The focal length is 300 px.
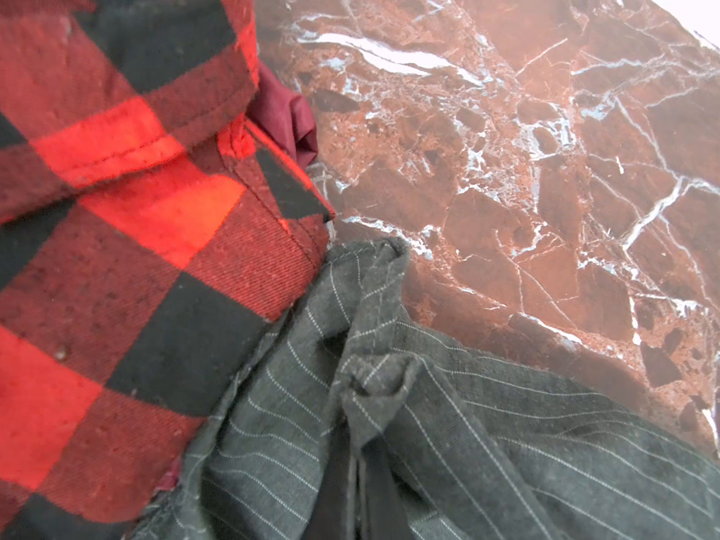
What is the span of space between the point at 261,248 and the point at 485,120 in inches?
6.83

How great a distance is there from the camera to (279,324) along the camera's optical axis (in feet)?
0.369

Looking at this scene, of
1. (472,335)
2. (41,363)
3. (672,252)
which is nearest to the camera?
(41,363)

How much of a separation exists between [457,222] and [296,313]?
0.382 ft

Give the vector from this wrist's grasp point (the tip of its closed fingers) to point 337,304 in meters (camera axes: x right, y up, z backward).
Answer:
(-0.008, 0.038, -0.022)

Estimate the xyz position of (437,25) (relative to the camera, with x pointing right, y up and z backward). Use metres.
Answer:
(0.053, 0.158, -0.209)

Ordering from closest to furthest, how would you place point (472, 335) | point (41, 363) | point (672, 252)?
point (41, 363), point (472, 335), point (672, 252)

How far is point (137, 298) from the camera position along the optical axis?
0.095 m

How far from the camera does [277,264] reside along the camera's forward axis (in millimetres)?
111

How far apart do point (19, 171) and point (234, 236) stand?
0.060 metres

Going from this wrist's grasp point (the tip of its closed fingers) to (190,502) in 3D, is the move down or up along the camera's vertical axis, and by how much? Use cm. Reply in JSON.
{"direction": "down", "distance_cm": 2.4}

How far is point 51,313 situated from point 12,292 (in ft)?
0.038

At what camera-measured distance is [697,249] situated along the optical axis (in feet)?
0.698

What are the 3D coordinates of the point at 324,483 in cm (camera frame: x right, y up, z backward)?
(-0.8, -4.5, -6.9)

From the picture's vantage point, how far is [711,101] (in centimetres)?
24.2

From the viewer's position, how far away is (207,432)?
10.5 cm

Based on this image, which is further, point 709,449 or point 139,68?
point 709,449

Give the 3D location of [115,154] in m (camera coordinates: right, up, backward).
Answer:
(-0.080, 0.035, -0.099)

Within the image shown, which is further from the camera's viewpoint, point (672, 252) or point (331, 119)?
point (672, 252)

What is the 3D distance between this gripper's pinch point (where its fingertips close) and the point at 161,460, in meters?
0.064

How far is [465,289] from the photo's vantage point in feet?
0.583

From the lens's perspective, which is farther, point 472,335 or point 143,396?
point 472,335

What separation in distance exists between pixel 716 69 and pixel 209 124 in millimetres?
391

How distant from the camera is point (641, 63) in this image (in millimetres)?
237

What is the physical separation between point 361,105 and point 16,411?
0.194m

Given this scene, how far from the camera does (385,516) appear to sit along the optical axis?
0.060 meters

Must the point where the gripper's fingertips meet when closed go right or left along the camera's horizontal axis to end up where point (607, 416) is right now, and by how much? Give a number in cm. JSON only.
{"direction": "right", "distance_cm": 12.6}
